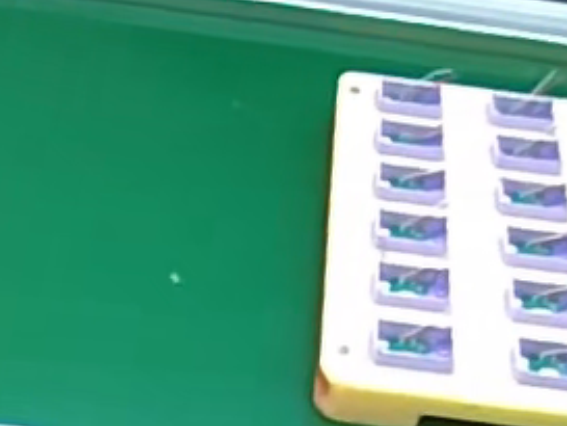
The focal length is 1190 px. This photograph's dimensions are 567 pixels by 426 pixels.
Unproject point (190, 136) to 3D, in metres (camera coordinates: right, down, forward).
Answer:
(-0.048, -0.039, 0.610)

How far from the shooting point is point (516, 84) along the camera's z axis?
1.937 ft

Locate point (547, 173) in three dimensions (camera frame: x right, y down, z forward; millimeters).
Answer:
(120, -18, 545)

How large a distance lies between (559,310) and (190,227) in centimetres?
20.1

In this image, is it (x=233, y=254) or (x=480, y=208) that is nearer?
(x=480, y=208)

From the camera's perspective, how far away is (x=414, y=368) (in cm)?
45.7

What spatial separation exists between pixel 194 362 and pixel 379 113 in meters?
0.155

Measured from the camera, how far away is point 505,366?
1.508ft

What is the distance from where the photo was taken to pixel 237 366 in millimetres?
585

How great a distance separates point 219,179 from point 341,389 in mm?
177

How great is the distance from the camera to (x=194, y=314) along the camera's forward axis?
0.600 meters

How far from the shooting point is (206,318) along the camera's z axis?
0.596 metres

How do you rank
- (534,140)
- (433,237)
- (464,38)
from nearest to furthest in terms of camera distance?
(433,237), (534,140), (464,38)

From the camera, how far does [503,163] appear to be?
0.554 metres

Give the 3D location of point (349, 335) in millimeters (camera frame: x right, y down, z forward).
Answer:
(26, 47, 465)

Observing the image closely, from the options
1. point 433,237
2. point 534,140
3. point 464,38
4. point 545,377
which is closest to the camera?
point 545,377

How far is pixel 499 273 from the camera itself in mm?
497

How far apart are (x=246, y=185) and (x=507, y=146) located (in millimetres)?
129

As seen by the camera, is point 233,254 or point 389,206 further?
point 233,254

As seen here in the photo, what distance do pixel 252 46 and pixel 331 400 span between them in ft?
0.703

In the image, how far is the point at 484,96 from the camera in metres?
0.586

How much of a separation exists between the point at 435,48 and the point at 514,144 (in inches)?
3.32
